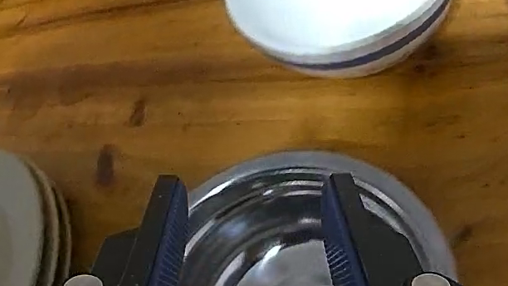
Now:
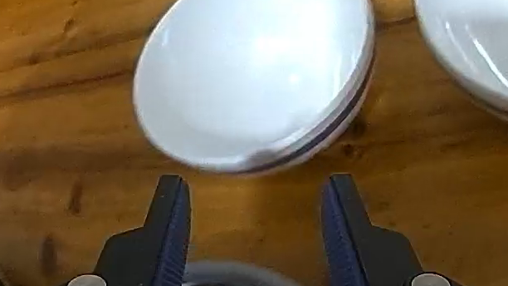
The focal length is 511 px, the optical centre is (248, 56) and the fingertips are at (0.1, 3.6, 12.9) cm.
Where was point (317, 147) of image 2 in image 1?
[395, 59]
